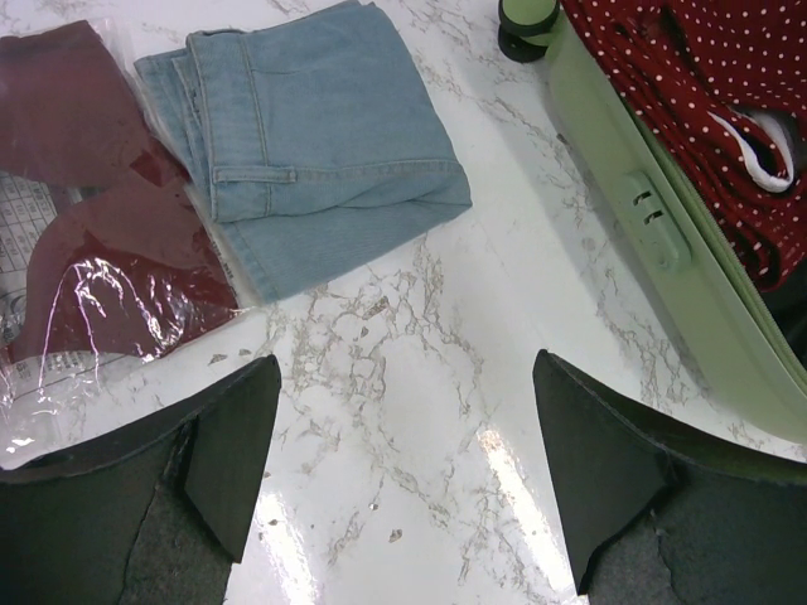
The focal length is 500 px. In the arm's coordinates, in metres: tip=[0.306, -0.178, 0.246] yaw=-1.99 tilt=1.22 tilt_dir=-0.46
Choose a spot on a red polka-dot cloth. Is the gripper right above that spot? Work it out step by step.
Red polka-dot cloth: at (685, 62)
Going straight down, the gripper lands at: (379, 433)
Gap right in the image ≈ 0.200 m
Gap up in the image ≈ 0.232 m
Image right, in the arm's axes = (cos(yaw), sin(yaw)) = (cos(-1.99), sin(-1.99)) = (-0.407, -0.913)
Image up, in the arm's axes = (-sin(yaw), cos(yaw)) = (0.913, -0.407)
Move = gap right * image right + gap up * image up = 0.200 * (-0.407, -0.913) + 0.232 * (0.913, -0.407) = (0.130, -0.277) m
Target = tip + move = (0.306, -0.178) + (0.130, -0.277) = (0.436, -0.455) m
Length of the move = sqrt(0.130^2 + (-0.277)^2) = 0.306 m
Lined up (within 0.02 m)? 0.306 >= 0.02, so no
